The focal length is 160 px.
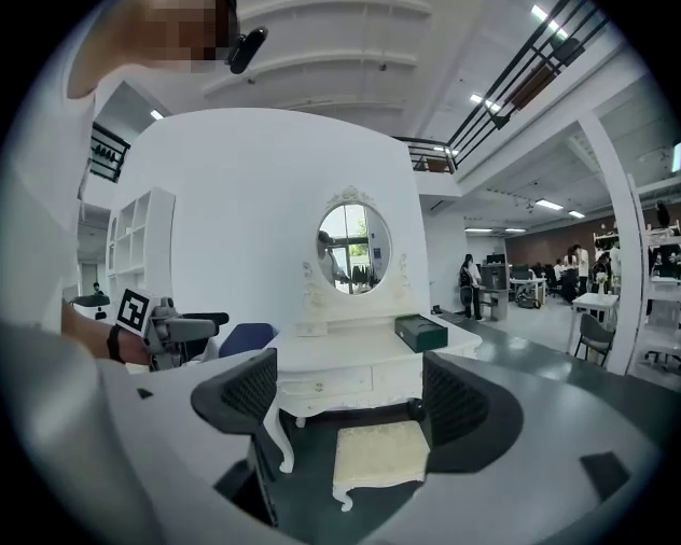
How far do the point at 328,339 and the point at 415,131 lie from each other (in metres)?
6.072

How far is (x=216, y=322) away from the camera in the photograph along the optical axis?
202 millimetres

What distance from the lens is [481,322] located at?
2.724 m

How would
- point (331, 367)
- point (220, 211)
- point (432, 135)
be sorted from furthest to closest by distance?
1. point (432, 135)
2. point (220, 211)
3. point (331, 367)

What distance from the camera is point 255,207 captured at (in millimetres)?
945

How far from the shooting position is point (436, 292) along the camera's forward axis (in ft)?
12.854

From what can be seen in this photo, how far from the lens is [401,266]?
37.02 inches

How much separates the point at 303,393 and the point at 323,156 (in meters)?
1.319

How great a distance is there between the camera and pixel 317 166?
3.134 feet

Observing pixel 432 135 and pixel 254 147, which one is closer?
pixel 254 147

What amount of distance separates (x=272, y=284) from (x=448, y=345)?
3.196 ft

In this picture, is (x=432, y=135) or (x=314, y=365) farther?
(x=432, y=135)

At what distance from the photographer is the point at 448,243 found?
12.920 ft

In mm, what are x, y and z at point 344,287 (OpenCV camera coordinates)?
(23, 88, 968)

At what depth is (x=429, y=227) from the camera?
3940 millimetres

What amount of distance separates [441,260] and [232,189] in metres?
4.590

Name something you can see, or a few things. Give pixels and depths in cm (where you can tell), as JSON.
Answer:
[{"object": "dark green box", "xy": [419, 333], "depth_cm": 54.1}, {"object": "oval mirror", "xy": [352, 249]}, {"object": "cream upholstered stool", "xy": [379, 453]}, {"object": "white dressing table", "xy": [352, 367], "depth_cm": 54.3}]

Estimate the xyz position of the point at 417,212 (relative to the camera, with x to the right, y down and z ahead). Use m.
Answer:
(0.508, -0.396, 0.972)
